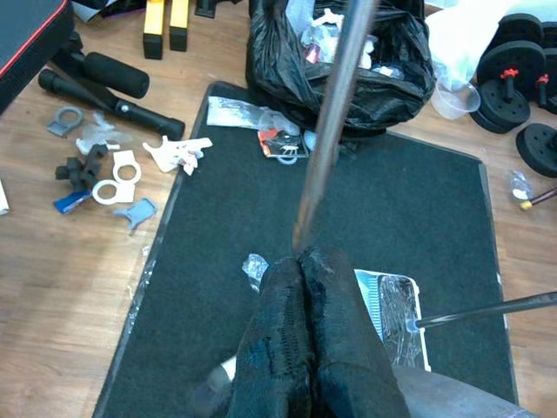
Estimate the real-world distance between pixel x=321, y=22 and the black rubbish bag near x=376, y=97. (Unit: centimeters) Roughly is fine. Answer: approximately 24 centimeters
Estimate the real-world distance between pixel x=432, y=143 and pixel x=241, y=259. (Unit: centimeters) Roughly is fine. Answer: approximately 69 centimeters
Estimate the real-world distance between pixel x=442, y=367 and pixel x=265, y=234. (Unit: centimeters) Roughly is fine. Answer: approximately 49 centimeters
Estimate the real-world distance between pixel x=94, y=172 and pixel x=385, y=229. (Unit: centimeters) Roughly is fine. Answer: approximately 69 centimeters
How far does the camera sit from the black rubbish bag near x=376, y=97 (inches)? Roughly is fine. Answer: approximately 34 inches
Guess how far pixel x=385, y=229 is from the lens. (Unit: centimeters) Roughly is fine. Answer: approximately 89 centimeters
